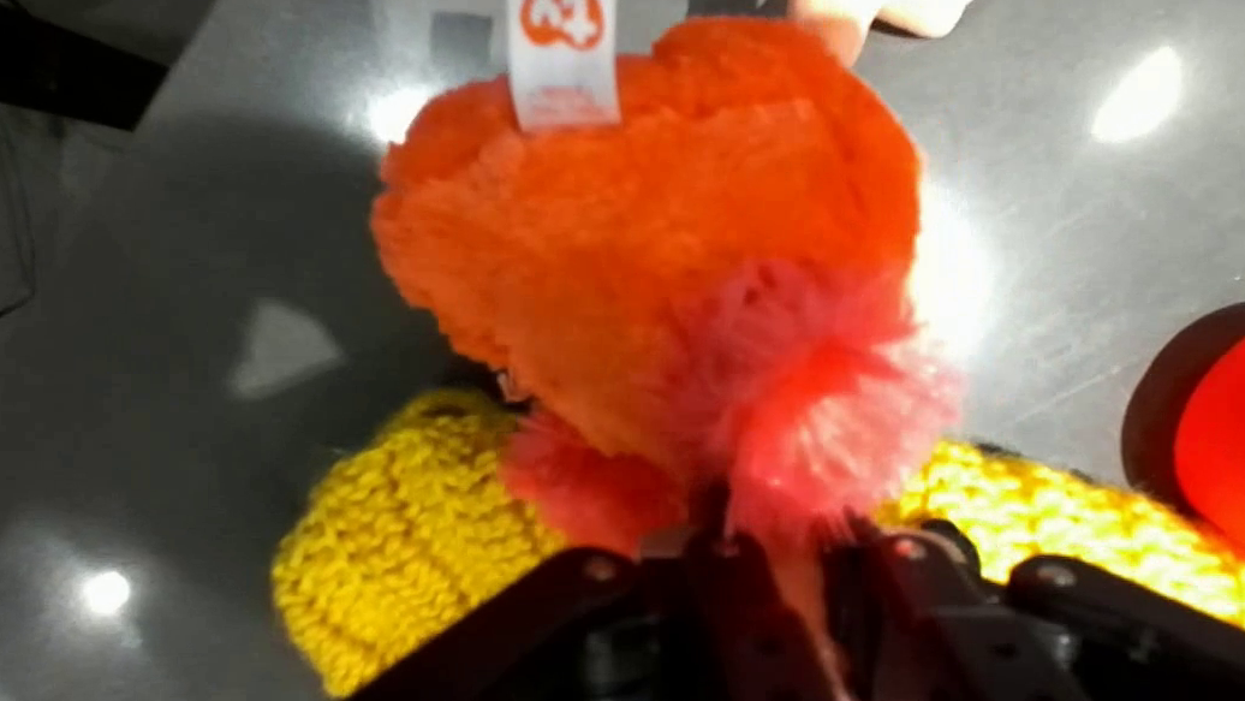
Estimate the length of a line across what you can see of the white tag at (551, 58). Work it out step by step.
Real span ≈ 1.5 cm
Endpoints: (508, 60), (614, 57)
Apparent span = sqrt((614 - 508)^2 + (60 - 57)^2) = 106 px
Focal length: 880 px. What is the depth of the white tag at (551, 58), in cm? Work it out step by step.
Depth = focal length * real span / apparent span = 880 * 1.5 / 106 = 12.5 cm
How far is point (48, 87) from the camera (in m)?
0.659
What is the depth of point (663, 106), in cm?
13.0
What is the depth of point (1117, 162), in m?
0.216
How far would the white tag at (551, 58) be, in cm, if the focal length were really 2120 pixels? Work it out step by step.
Depth = focal length * real span / apparent span = 2120 * 1.5 / 106 = 30.0 cm
